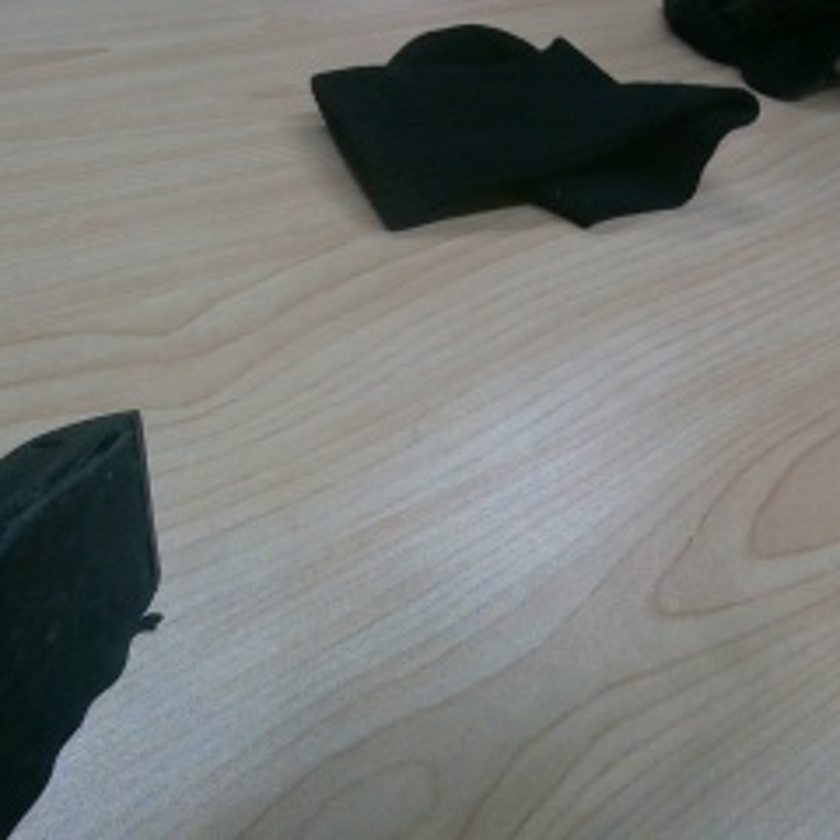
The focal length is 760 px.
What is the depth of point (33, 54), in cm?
27.3
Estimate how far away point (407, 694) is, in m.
0.13
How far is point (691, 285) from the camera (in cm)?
22.3
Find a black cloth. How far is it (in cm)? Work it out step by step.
Pixel: (491, 124)
Endpoints: (331, 129), (751, 121)
Apparent size = √((751 - 331)² + (129 - 121)²) = 420 px
Physical size ≈ 13.0 cm
Distance = focal length · physical size / apparent size = 760 · 13.0 / 420 = 23.5 cm
